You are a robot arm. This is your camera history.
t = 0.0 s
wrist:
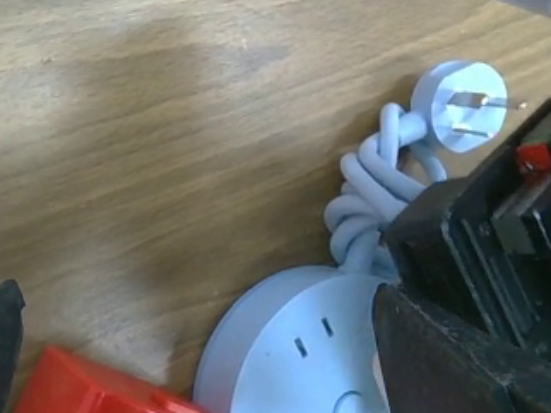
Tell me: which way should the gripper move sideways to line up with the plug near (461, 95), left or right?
right
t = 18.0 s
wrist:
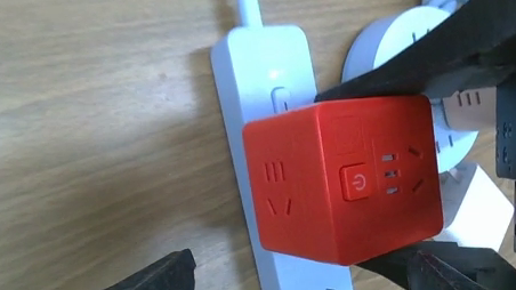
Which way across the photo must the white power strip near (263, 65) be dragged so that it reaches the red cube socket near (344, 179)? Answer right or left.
right
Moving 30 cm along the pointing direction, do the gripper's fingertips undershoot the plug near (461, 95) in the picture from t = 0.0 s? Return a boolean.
false
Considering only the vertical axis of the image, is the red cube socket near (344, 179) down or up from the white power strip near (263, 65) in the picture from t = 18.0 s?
down
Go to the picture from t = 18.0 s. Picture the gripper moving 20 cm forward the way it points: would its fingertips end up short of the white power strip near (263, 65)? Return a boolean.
false
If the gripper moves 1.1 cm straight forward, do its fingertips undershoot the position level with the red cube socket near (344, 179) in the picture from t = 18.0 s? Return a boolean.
true
